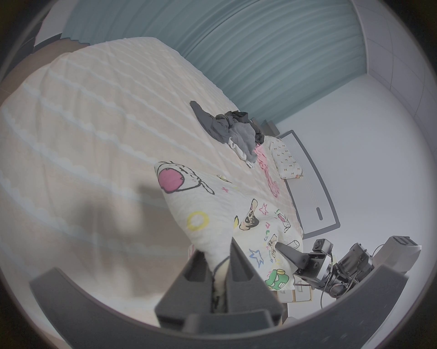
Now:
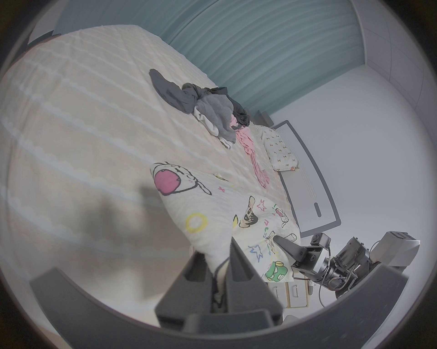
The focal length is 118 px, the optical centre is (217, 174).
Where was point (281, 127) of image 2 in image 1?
[286, 136]
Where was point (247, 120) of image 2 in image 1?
[262, 139]
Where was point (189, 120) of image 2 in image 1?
[224, 148]
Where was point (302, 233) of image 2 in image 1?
[304, 237]
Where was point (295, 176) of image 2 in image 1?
[300, 183]
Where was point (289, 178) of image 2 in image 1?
[294, 185]
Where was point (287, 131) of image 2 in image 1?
[292, 141]
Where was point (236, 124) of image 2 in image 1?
[253, 143]
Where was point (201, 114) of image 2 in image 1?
[233, 143]
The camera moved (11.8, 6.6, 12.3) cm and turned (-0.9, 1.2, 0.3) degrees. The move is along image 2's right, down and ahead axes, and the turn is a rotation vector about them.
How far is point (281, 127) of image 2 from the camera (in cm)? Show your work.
In image 1: (286, 136)
Lens distortion: too large to triangulate
Depth ≈ 150.2 cm
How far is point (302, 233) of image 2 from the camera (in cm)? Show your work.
In image 1: (304, 237)
Lens distortion: too large to triangulate
Depth ≈ 97.0 cm
